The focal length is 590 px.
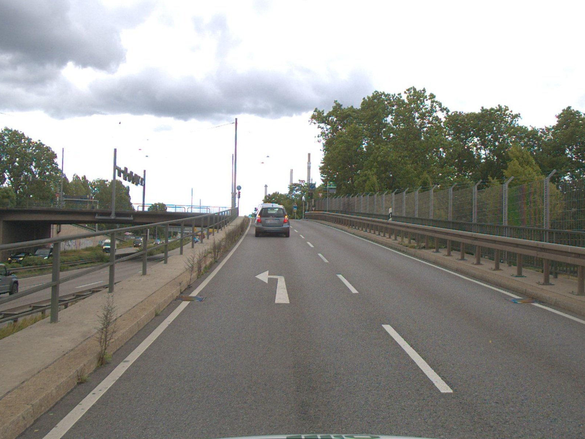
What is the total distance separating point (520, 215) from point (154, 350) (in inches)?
567

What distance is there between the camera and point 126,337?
268 inches

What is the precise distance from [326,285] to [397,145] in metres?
50.7

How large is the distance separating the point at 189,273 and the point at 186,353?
663cm

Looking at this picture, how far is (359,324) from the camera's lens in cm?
831

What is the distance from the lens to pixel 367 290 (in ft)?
38.6

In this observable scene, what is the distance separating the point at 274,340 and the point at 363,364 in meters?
1.42

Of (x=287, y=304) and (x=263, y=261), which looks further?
(x=263, y=261)

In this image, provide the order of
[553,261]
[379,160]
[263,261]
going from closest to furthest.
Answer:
[553,261], [263,261], [379,160]

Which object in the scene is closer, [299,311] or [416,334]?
[416,334]

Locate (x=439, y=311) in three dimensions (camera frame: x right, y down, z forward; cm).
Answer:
(234, 139, 936)

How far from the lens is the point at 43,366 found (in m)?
5.47

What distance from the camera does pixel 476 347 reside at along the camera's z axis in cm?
689

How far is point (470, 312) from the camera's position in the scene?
932 cm

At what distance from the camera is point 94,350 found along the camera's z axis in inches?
240

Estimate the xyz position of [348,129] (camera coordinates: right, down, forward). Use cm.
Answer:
(571, -867, 5950)

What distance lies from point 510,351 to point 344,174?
54.7 metres

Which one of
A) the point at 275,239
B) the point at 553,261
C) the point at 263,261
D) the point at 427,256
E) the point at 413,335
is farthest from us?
the point at 275,239

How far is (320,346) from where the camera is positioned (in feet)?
22.7

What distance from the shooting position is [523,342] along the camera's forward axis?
7.21 meters

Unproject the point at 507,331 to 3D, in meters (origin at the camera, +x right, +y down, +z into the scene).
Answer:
(2.89, 1.44, 7.88)

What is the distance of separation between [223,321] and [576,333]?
190 inches

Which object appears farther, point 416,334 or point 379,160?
point 379,160
